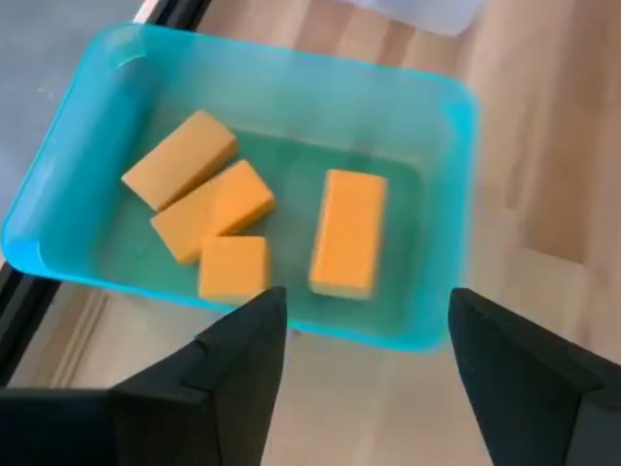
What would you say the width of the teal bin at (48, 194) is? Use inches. I'd say 5.1 in.
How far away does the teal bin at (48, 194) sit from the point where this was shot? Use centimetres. Maybe 18.3 cm.
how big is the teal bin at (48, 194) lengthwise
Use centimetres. I'd say 19.1 cm.
